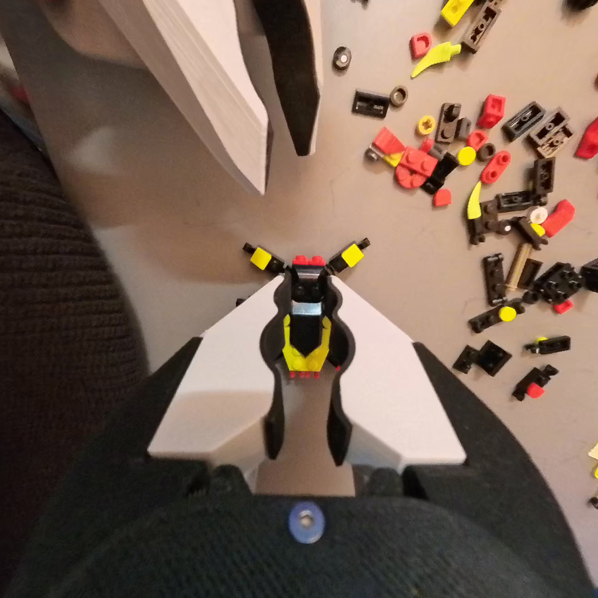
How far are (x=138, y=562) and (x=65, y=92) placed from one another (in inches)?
7.40

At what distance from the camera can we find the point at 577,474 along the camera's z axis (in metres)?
0.204

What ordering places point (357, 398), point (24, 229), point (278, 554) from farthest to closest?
point (24, 229) > point (357, 398) > point (278, 554)

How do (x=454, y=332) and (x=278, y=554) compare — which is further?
(x=454, y=332)

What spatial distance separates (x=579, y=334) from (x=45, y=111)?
0.302 m

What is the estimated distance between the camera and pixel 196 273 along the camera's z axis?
0.564 feet

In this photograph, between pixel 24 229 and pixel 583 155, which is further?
pixel 583 155

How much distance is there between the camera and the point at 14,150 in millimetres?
136

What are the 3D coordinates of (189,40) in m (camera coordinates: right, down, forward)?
(-0.024, -0.056, 0.070)

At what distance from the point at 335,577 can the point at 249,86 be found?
0.106 meters

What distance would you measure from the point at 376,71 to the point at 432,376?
13.8 centimetres

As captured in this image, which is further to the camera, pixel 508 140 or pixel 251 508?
pixel 508 140

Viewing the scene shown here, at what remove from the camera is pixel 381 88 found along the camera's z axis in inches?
5.70

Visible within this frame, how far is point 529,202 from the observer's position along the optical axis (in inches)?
6.00

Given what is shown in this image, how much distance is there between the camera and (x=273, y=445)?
0.076m

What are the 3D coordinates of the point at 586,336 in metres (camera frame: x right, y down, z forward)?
(0.168, 0.023, 0.176)

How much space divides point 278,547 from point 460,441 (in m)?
0.042

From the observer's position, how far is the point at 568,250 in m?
0.163

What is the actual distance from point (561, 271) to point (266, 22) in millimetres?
174

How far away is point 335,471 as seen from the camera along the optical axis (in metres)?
0.208

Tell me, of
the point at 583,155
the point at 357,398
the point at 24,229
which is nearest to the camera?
the point at 357,398

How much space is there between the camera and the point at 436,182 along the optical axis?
0.496 feet

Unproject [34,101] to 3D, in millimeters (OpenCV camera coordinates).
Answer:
(-122, -90, 150)
